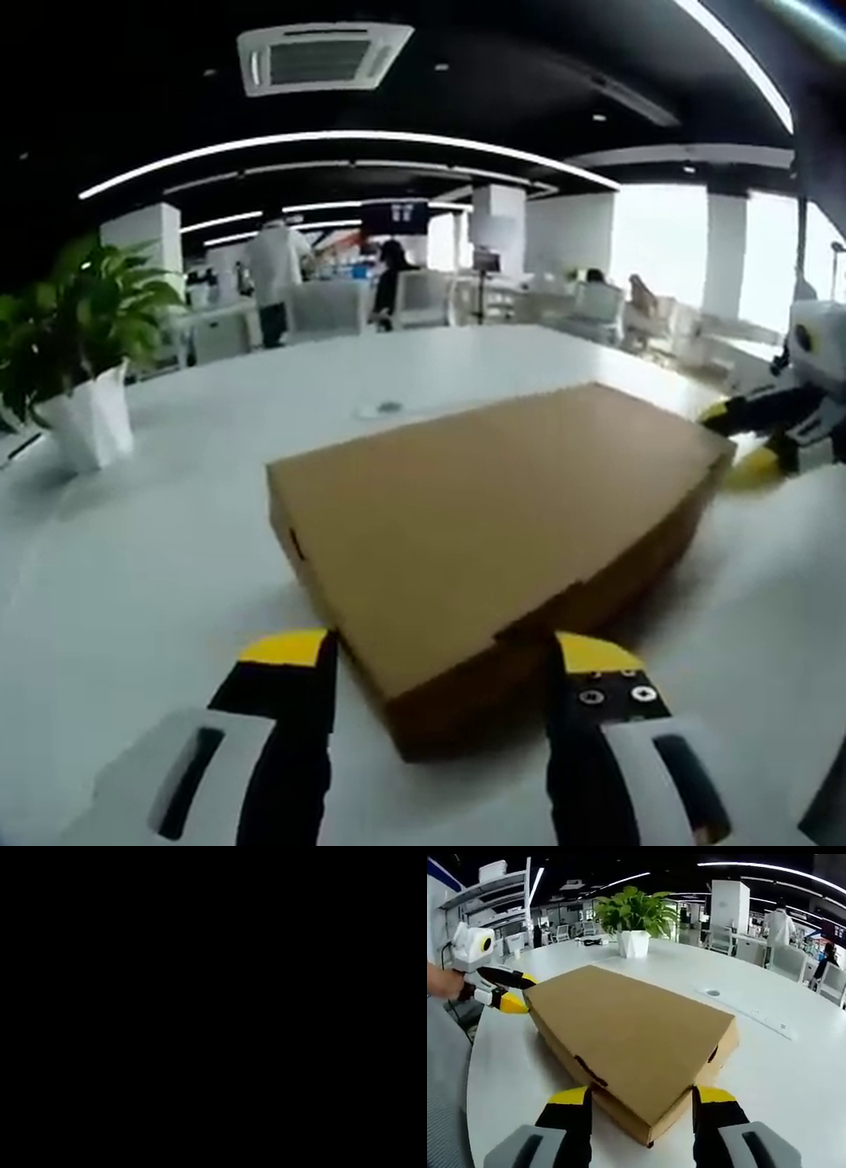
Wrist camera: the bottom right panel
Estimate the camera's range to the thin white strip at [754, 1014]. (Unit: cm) 33.9 centimetres
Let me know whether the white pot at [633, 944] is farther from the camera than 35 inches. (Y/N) N
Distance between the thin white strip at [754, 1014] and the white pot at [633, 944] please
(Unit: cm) 56.1 centimetres
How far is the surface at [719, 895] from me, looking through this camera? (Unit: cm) 403.3 centimetres
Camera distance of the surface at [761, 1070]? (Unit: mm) 204 millimetres
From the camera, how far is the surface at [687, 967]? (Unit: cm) 62.7 centimetres
